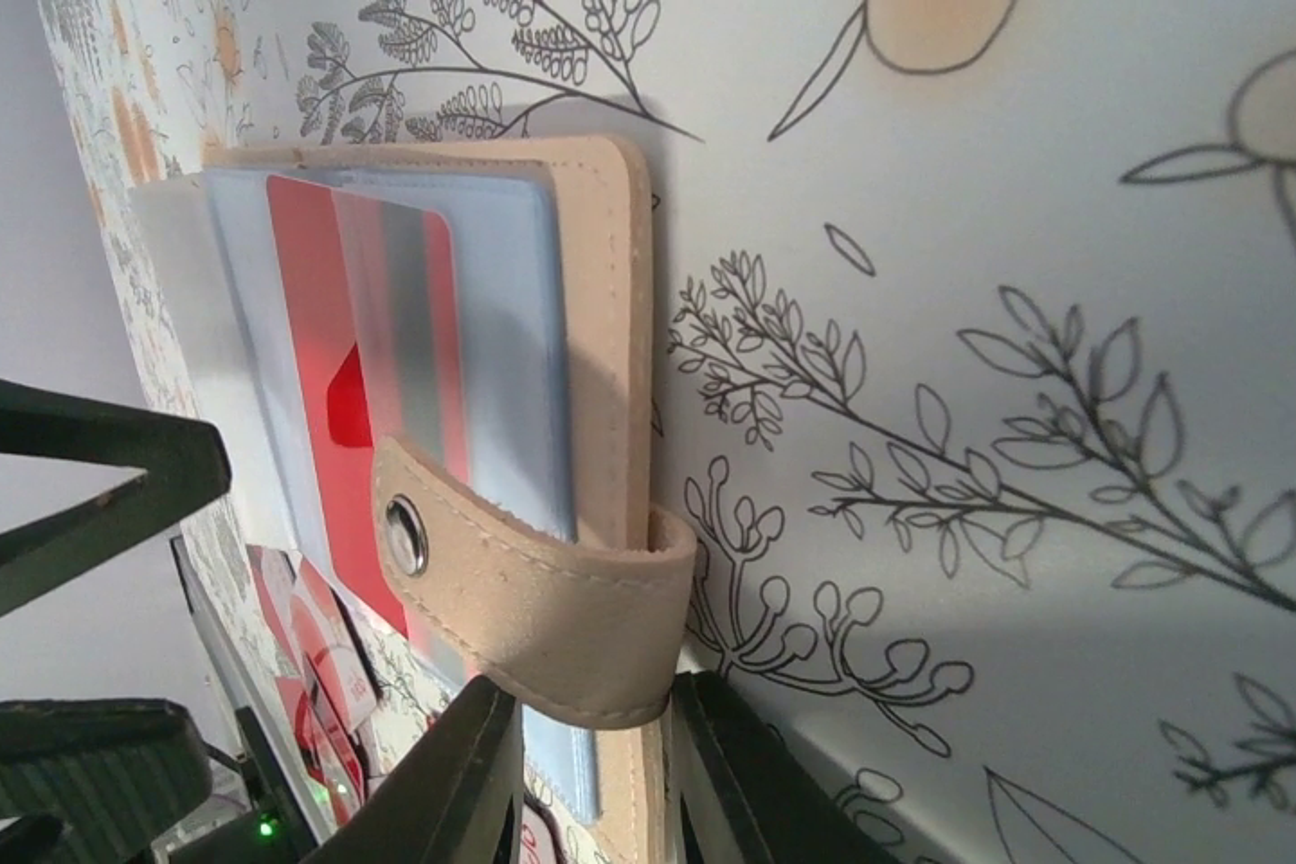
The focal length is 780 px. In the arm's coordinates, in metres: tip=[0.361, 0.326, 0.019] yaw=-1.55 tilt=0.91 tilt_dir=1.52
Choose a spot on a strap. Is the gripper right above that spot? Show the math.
Strap: pixel (558, 612)
Where the gripper would land: (638, 697)
Gap right in the picture ≈ 0.004 m
Gap up in the picture ≈ 0.022 m
Picture right, in the arm's axes = (cos(yaw), sin(yaw)) = (cos(-1.55), sin(-1.55)) = (0.021, -1.000)
Picture up, in the arm's axes = (-sin(yaw), cos(yaw)) = (1.000, 0.021)
Move = gap right * picture right + gap up * picture up = 0.004 * (0.021, -1.000) + 0.022 * (1.000, 0.021) = (0.022, -0.004) m
New position = tip + move = (0.361, 0.326) + (0.022, -0.004) = (0.383, 0.322) m
Distance to move = sqrt(0.022^2 + (-0.004)^2) = 0.022 m
Lined up (within 0.02 m)? 0.022 >= 0.02, so no
